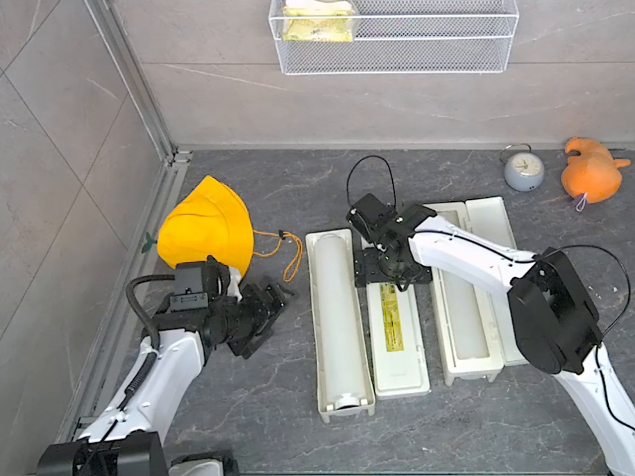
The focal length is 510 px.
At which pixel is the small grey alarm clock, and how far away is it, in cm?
(523, 170), 113.2 cm
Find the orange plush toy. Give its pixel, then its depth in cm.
(593, 173), 107.7 cm
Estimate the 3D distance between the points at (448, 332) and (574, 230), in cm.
40.2
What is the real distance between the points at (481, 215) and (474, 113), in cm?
29.5
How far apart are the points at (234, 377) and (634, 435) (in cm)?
62.7
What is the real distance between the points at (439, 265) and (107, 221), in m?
0.71
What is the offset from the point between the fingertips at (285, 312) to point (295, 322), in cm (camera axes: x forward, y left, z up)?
7.1, -0.4, -3.5
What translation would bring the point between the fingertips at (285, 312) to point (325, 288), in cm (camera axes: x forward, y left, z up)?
5.2, -6.3, 3.2
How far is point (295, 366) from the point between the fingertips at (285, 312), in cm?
10.4
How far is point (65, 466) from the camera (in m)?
0.41
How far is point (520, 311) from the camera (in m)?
0.57
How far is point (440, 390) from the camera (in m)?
0.87
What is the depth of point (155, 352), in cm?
54.7
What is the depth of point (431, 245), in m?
0.69
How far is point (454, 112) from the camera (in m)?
1.20
